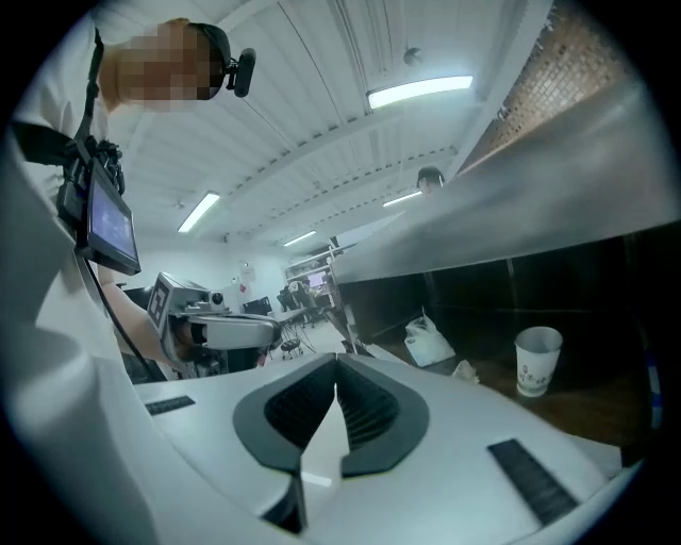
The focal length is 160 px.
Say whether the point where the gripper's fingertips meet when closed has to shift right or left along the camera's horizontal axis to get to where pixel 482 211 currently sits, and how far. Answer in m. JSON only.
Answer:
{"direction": "right", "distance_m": 0.120}

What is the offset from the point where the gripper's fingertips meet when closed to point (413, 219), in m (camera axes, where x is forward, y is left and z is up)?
(0.065, -0.092, 0.114)

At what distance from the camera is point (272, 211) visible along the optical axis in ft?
10.027

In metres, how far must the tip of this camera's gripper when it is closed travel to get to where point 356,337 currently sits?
0.491

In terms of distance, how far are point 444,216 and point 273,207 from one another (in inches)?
132.23

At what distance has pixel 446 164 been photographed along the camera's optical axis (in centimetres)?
242.5

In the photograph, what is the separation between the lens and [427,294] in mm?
660

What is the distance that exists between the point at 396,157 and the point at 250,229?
345.5cm

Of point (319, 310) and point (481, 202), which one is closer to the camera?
point (481, 202)

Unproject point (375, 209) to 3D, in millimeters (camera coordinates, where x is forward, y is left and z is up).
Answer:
(3600, -829, 1499)

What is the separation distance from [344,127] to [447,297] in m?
2.109

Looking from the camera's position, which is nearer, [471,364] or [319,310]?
[471,364]

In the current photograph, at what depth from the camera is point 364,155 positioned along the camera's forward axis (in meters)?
2.139

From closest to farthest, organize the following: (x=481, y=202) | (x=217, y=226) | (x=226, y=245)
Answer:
(x=481, y=202) → (x=217, y=226) → (x=226, y=245)

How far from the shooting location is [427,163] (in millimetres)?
2324

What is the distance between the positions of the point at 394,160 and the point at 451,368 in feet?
10.144

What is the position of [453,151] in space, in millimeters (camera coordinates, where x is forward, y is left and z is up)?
(2124, -2051, 2181)

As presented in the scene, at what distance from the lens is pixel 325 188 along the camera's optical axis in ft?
9.279

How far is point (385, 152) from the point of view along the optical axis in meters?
2.145

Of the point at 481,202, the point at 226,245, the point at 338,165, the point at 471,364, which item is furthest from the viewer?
the point at 226,245

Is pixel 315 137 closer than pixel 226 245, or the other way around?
pixel 315 137

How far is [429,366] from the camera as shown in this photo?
0.294m

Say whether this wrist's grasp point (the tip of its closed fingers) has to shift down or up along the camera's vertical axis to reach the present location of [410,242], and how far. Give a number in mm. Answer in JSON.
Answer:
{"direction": "up", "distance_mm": 91}

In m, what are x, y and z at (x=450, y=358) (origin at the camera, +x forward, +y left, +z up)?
(0.288, -0.244, -0.189)

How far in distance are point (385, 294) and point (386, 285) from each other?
0.112ft

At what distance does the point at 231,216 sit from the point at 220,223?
1.016 feet

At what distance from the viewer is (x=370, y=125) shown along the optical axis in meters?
1.454
